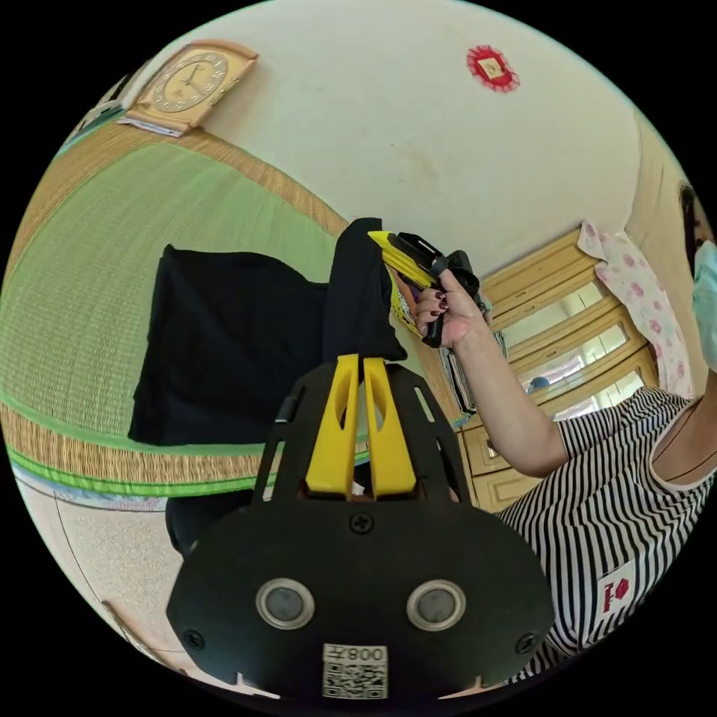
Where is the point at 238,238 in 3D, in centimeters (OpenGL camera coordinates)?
(-29.2, 29.6, -38.9)

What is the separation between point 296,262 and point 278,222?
0.546 feet

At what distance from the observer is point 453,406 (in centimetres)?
114.9

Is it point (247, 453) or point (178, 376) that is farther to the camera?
point (247, 453)

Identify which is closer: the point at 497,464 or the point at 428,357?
the point at 428,357

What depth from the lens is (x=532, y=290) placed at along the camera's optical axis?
1.388 m

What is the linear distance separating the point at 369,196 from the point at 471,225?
768mm

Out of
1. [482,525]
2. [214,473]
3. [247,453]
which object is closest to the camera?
[482,525]

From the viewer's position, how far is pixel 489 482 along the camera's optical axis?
1.460 meters

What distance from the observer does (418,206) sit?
98.2cm

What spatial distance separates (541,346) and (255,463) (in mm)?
1998

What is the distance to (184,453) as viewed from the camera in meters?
0.179

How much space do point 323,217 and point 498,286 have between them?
1641 millimetres

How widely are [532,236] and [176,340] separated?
2247 mm

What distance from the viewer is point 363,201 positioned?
907 mm

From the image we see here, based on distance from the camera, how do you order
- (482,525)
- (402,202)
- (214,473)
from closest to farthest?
1. (482,525)
2. (214,473)
3. (402,202)

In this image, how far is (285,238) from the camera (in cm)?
53.2

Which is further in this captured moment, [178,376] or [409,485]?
[178,376]

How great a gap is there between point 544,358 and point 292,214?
1.954 meters

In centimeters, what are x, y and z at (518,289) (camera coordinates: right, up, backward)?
(137.7, 66.2, -147.6)

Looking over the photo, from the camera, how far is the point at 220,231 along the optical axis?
350 millimetres

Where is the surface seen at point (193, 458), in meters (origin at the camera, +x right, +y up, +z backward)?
(-0.202, -0.113, -0.185)

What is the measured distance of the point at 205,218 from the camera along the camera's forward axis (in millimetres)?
320
